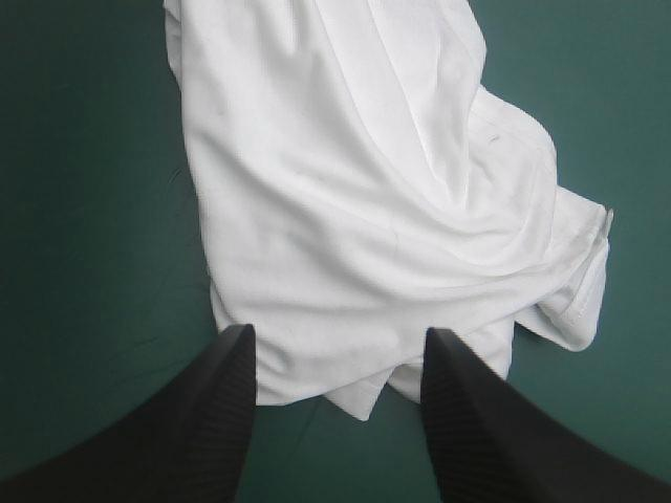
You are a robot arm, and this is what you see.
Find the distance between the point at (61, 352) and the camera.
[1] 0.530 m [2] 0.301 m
2
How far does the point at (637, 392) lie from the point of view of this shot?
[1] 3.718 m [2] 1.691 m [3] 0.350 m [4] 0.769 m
3
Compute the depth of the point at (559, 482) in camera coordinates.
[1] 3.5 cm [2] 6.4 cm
2
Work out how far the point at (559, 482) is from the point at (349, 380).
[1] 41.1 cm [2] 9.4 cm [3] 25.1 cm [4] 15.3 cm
3
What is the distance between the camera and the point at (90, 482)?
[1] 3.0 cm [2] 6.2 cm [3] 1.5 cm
2
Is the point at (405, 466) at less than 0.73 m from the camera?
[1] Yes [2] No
1
